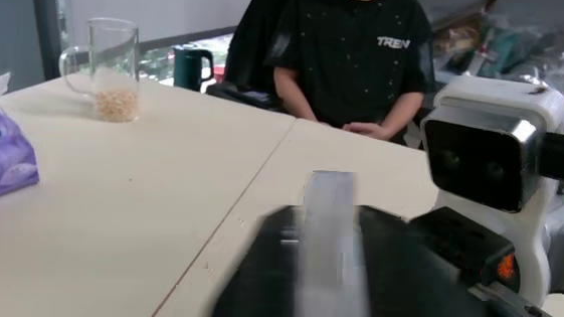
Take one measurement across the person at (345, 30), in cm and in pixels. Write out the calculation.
Actual size ≈ 41.8 cm
Edges: (282, 13), (432, 55)
Size in the image = √((432 - 282)² + (55 - 13)²) = 156 px
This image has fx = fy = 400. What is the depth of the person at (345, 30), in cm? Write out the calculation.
Distance from the camera = focal length × actual size / size in the image = 400 × 41.8 / 156 = 107.2 cm
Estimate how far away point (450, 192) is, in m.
0.17
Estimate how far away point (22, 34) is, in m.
0.76
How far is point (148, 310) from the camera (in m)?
0.27
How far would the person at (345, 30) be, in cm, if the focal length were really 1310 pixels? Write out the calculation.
Distance from the camera = focal length × actual size / size in the image = 1310 × 41.8 / 156 = 351.0 cm
